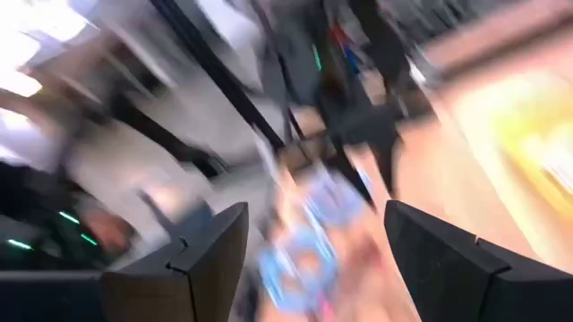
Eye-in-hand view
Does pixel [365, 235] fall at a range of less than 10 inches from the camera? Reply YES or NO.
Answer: NO
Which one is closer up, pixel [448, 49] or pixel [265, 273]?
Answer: pixel [265, 273]
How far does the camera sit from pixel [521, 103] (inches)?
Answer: 19.7 inches
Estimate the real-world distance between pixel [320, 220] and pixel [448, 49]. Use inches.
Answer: 20.9 inches
